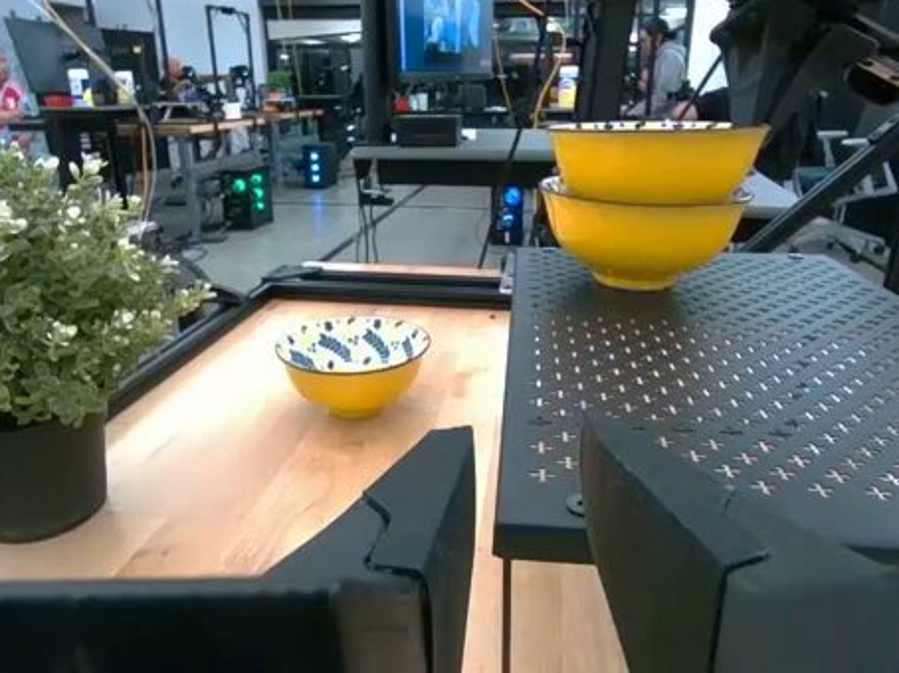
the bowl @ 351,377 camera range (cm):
47
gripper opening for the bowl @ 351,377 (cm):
10
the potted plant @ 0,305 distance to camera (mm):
289
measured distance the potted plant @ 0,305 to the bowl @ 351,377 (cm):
22
